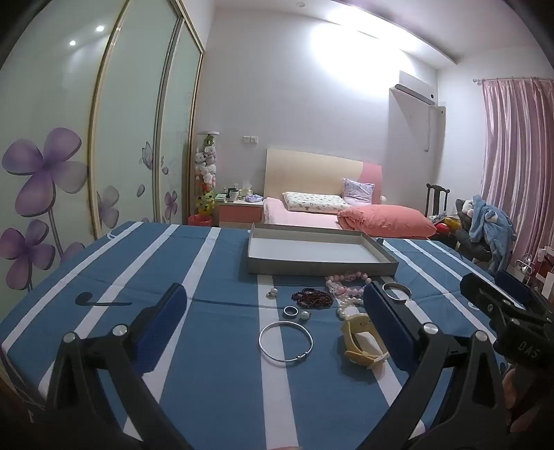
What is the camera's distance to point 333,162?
2399 millimetres

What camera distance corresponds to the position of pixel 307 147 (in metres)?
2.38

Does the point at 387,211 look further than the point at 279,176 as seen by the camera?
No

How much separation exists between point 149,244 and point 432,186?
9.873 ft

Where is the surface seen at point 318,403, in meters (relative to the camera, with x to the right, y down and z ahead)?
(0.043, 0.182, 0.158)

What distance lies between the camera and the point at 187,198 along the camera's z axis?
231.0cm

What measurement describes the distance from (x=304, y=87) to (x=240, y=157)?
1.17m

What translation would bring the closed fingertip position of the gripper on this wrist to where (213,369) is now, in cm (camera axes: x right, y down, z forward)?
(-7.0, 12.4, 5.8)

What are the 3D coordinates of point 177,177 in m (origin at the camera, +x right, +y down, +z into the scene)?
(-0.994, -0.488, 1.927)

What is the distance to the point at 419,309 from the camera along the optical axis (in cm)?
30.6

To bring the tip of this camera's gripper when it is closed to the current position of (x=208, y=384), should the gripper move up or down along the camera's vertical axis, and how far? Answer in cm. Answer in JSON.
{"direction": "down", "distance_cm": 13.1}

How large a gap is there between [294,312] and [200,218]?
200.9cm

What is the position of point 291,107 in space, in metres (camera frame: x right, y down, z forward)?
(0.170, -1.383, 2.213)

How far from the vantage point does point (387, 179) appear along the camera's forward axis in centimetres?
258.4

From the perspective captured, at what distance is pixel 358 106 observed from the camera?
226.2 centimetres

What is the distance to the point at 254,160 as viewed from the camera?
2360 mm

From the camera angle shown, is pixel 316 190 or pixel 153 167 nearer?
pixel 153 167

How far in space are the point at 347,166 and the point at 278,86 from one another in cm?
127.5

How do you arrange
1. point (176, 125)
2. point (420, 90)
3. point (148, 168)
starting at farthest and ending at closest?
point (420, 90) → point (176, 125) → point (148, 168)

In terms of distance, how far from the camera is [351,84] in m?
2.17

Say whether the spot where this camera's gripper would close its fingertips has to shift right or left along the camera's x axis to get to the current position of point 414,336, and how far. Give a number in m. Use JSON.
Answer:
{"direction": "right", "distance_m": 0.051}

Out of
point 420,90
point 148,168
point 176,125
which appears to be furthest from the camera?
point 420,90

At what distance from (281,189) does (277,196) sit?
0.09 meters

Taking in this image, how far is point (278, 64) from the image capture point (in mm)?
2017

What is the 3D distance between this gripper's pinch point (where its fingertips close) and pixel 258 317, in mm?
183

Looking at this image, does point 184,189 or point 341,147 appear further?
point 341,147

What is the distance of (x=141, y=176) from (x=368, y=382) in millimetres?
1600
